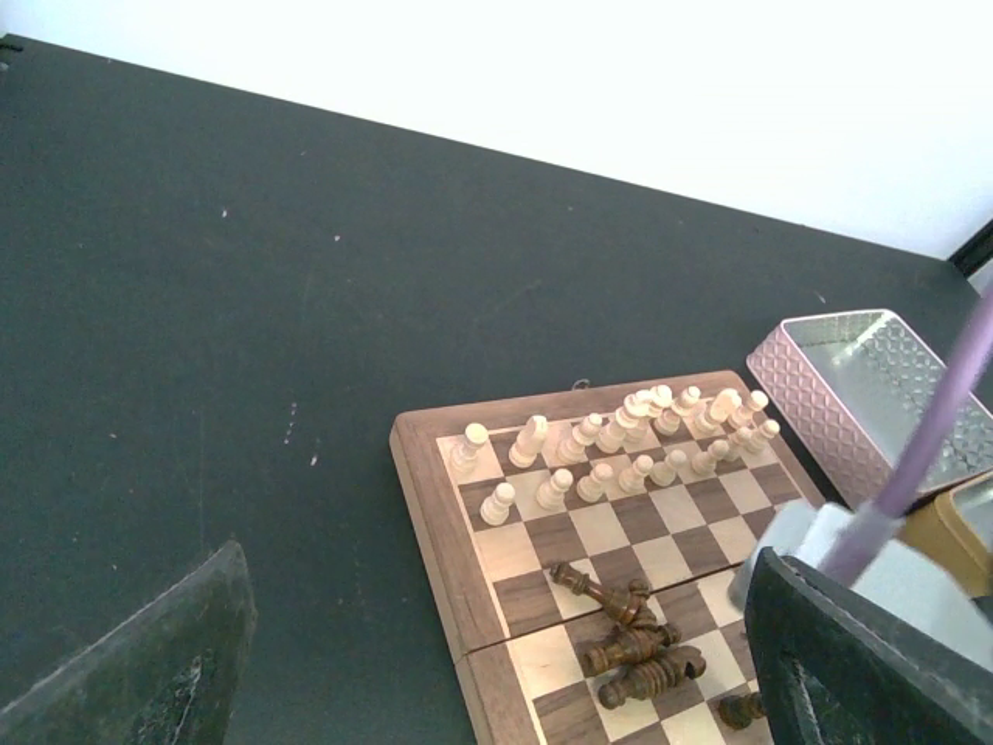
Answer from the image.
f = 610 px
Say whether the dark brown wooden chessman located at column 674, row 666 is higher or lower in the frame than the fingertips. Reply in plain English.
The dark brown wooden chessman located at column 674, row 666 is lower in the frame.
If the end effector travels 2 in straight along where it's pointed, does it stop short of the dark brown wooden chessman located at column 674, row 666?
yes
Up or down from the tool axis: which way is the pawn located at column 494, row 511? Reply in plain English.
In the gripper's own frame, the vertical direction toward the pawn located at column 494, row 511 is down.
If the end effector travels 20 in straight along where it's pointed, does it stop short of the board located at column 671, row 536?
no
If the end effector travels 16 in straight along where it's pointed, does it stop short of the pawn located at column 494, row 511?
no
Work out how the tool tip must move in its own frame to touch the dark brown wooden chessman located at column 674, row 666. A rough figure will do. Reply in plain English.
The fingertips will meet the dark brown wooden chessman located at column 674, row 666 after a gripper-frame move of 9 cm right, 19 cm down and 14 cm forward.
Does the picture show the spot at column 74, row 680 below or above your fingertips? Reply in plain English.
The spot at column 74, row 680 appears below the fingertips in the picture.
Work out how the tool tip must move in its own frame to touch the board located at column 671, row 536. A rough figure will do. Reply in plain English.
The hand-frame displacement from the fingertips to the board located at column 671, row 536 is 10 cm right, 18 cm down and 22 cm forward.
